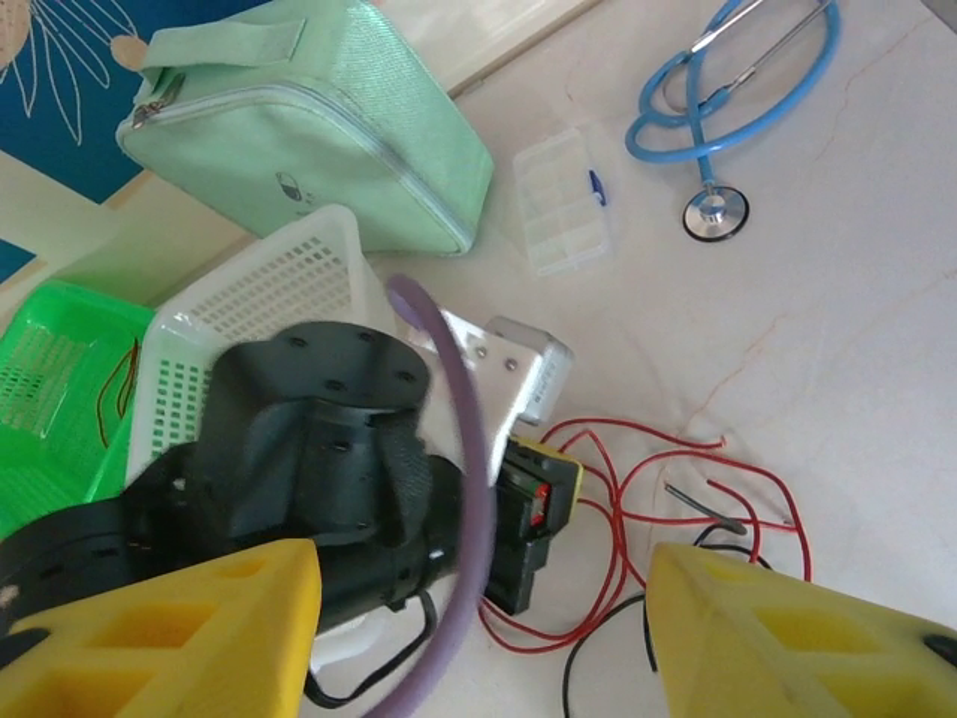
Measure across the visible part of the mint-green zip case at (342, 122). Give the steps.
Real span: about 27.2 cm
Opposite edges: (139, 94), (481, 141)
Span in the image = sqrt((481 - 139)^2 + (141 - 94)^2) = 345 px
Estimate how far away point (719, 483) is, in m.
0.37
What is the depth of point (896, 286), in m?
0.36
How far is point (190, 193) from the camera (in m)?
0.53
